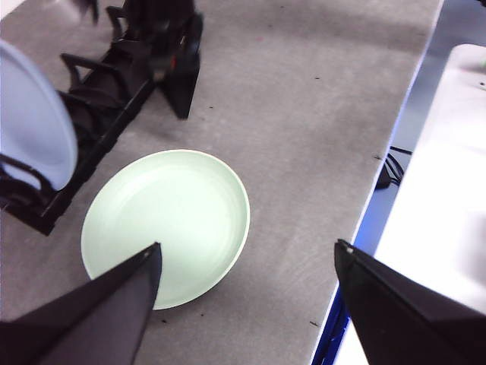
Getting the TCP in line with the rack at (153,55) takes 108 mm to the left and 70 mm up.
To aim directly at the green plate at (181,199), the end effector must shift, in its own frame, down.
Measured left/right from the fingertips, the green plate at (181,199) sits 87 mm to the left.
